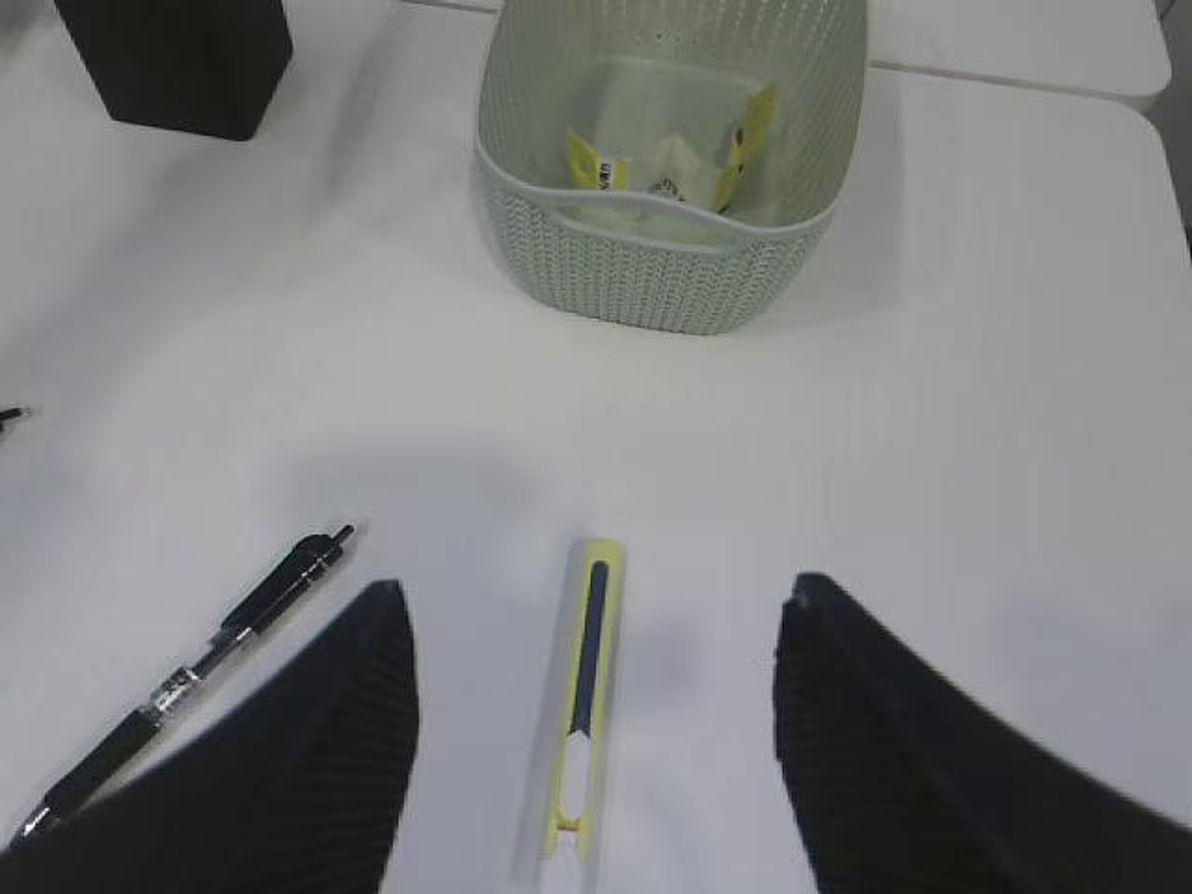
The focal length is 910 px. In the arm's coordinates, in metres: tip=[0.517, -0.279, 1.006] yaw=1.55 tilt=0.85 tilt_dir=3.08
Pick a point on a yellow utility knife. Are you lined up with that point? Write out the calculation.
Yellow utility knife: pixel (582, 753)
Going straight down, the gripper lands at: (547, 741)
Error right in the image ≈ 0.011 m
Error up in the image ≈ -0.005 m
Image right, in the arm's axes = (cos(yaw), sin(yaw)) = (cos(1.55), sin(1.55)) = (0.021, 1.000)
Image up, in the arm's axes = (-sin(yaw), cos(yaw)) = (-1.000, 0.021)
Move = error right × image right + error up × image up = 0.011 × (0.021, 1.000) + (-0.005) × (-1.000, 0.021) = (0.005, 0.011) m
Goal = tip + move = (0.517, -0.279) + (0.005, 0.011) = (0.522, -0.268) m
Distance to move = √(0.005² + 0.011²) = 0.012 m
Lined up (within 0.02 m)? 0.012 < 0.02, so yes
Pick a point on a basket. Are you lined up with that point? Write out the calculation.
Basket: pixel (636, 259)
Going straight down, the gripper lands at: (547, 741)
Error right in the image ≈ 0.032 m
Error up in the image ≈ 0.177 m
Image right, in the arm's axes = (cos(yaw), sin(yaw)) = (cos(1.55), sin(1.55)) = (0.021, 1.000)
Image up, in the arm's axes = (-sin(yaw), cos(yaw)) = (-1.000, 0.021)
Move = error right × image right + error up × image up = 0.032 × (0.021, 1.000) + 0.177 × (-1.000, 0.021) = (-0.176, 0.036) m
Goal = tip + move = (0.517, -0.279) + (-0.176, 0.036) = (0.341, -0.243) m
Distance to move = √((-0.176)² + 0.036²) = 0.180 m
Lined up (within 0.02 m)? 0.180 ≥ 0.02, so no
